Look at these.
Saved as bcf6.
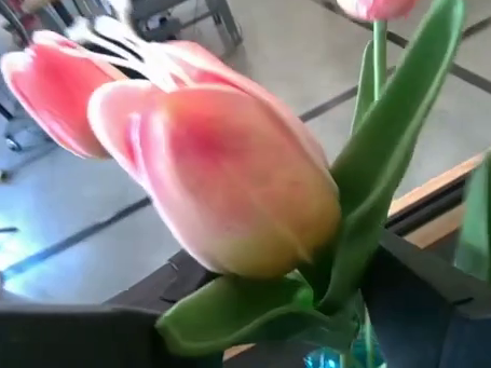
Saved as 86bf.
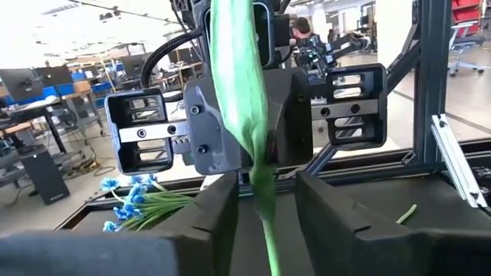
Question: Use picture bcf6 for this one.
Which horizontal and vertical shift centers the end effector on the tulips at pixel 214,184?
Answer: Left by 2.0cm, up by 3.1cm

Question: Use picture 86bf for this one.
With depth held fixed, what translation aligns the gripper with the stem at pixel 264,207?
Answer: Left by 0.3cm, down by 0.7cm

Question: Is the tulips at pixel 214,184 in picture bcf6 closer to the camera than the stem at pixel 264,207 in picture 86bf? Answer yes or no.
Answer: Yes

